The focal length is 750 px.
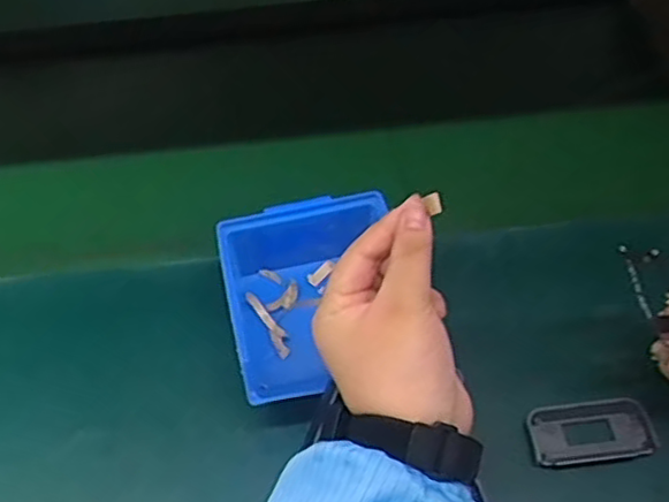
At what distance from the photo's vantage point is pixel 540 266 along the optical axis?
0.571 metres

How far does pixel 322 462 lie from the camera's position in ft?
1.209

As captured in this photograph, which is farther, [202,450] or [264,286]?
[264,286]

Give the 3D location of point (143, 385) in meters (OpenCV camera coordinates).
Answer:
(-0.137, 0.096, 0.527)

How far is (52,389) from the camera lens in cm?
52.7

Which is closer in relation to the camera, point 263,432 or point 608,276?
point 263,432

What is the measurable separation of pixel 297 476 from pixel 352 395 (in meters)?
0.050

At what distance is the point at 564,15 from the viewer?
74.6 cm

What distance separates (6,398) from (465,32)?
0.577m

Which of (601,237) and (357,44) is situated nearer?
(601,237)

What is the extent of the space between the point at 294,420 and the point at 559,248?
0.242 m

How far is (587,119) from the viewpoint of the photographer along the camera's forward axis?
68.8cm

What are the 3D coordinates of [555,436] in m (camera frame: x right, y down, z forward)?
(0.141, 0.119, 0.485)

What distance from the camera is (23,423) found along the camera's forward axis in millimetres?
517

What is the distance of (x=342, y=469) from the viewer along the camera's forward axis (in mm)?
358

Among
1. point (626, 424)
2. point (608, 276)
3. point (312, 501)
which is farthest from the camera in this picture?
point (608, 276)

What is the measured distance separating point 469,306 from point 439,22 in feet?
1.270

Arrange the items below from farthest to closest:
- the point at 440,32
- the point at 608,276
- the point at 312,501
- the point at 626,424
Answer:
the point at 440,32, the point at 608,276, the point at 626,424, the point at 312,501

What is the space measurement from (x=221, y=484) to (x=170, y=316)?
133mm

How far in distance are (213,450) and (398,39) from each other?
536 millimetres

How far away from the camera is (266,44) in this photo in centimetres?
89.2

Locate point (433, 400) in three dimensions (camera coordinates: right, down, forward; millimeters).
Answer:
(49, 74, 373)

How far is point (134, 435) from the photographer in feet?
1.668
